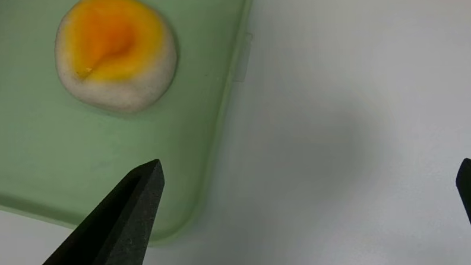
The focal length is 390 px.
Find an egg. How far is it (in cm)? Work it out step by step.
Position in the image: (115, 42)
Endpoints: (58, 30), (173, 74)
Span in the image = √((173 − 58)² + (74 − 30)²) = 123 px
Physical span ≈ 6.5 cm
Distance = focal length × physical span ÷ span in the image = 390 × 6.5 ÷ 123 = 20.6 cm
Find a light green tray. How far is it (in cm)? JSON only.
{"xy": [2, 143], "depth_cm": 24.5}
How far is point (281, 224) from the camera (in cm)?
23.3
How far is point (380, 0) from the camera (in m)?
0.23
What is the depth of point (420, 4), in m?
0.23
